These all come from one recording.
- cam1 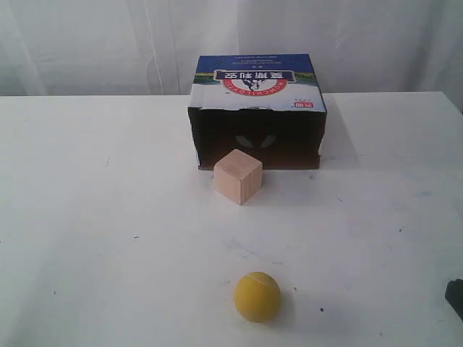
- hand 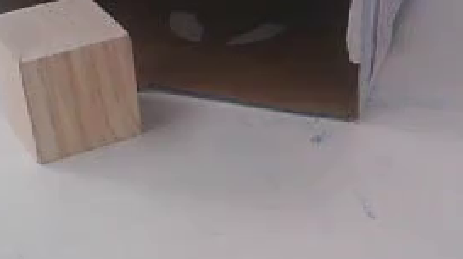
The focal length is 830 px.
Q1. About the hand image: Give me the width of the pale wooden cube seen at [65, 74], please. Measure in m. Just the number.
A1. 0.072

